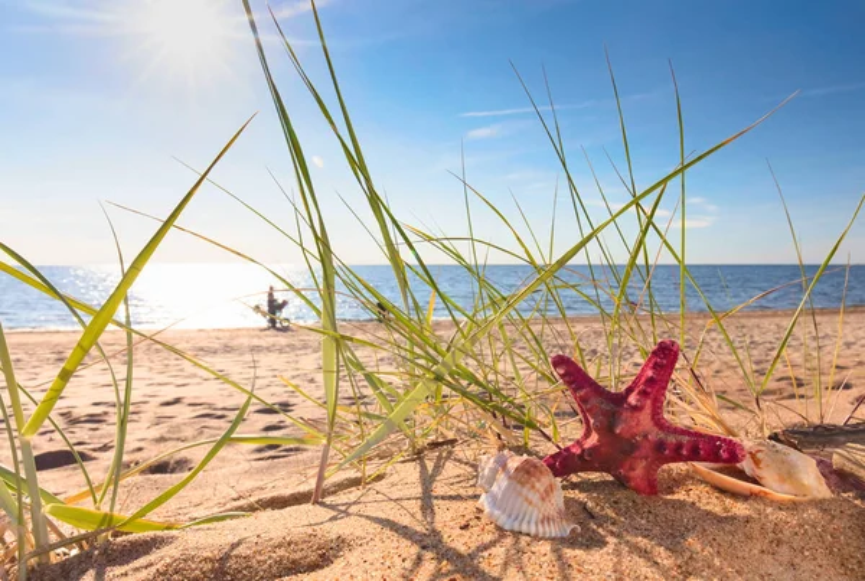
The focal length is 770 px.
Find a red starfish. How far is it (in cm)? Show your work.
Pixel: (633, 427)
Edge pixels: (580, 414), (744, 453)
Span in the image = √((744 − 580)² + (453 − 414)²) = 169 px
Actual span ≈ 9.4 cm
Depth = focal length × actual span ÷ span in the image = 770 × 9.4 ÷ 169 = 42.8 cm
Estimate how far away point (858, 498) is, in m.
0.459
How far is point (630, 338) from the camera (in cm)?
54.4
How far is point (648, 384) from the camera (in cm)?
41.7
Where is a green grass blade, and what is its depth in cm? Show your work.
Pixel: (114, 303)
Edge pixels: (22, 436), (250, 118)
Span in the image = √((250 − 22)² + (436 − 118)²) = 391 px
Actual span ≈ 19.1 cm
Depth = focal length × actual span ÷ span in the image = 770 × 19.1 ÷ 391 = 37.6 cm
